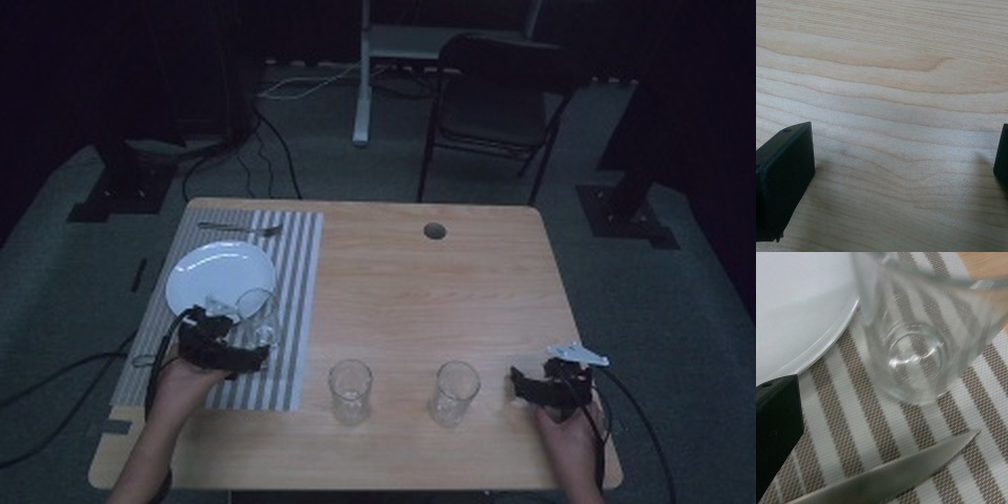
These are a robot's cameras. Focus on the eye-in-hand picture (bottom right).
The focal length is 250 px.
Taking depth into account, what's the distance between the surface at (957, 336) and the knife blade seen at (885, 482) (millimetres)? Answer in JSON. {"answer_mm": 101}
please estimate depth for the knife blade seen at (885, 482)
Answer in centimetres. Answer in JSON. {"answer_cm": 13.6}
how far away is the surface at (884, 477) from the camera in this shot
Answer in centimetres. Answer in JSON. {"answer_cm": 13.6}
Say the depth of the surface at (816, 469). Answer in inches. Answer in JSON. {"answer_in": 5.7}
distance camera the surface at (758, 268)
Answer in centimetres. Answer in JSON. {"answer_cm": 18.5}
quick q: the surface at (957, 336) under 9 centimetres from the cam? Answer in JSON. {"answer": false}
